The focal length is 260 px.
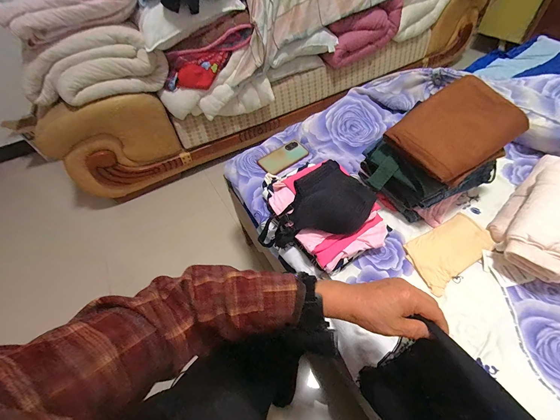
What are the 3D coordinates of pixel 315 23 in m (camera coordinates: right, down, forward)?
(0.184, -0.953, 1.324)

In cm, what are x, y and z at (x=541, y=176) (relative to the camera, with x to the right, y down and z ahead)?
(57.4, -7.3, 56.8)

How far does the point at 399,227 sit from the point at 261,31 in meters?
1.030

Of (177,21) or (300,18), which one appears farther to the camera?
(300,18)

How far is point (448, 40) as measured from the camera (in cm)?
203.6

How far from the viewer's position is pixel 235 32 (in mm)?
1167

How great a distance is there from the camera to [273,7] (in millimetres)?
1181

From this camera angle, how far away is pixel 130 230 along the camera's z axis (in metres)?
1.570

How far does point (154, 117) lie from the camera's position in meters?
1.223

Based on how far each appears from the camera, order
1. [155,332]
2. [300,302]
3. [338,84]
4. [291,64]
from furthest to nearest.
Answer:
1. [338,84]
2. [291,64]
3. [300,302]
4. [155,332]

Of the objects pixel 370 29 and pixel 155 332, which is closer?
pixel 155 332

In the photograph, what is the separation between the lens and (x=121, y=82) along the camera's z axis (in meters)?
1.092

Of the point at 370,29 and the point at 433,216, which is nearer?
the point at 433,216

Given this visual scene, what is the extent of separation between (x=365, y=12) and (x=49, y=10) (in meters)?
1.462

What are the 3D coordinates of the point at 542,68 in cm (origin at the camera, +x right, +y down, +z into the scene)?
(126.0, -68.1, 124.2)

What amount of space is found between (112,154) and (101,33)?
0.507 m

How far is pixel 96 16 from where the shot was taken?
968 mm

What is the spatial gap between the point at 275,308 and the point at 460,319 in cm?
40.4

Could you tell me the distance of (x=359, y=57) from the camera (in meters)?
1.646

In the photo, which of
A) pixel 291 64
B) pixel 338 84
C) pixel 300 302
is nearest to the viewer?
pixel 300 302

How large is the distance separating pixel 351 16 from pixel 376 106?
0.894 metres

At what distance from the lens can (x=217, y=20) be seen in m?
1.110

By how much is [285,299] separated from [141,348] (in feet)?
0.506
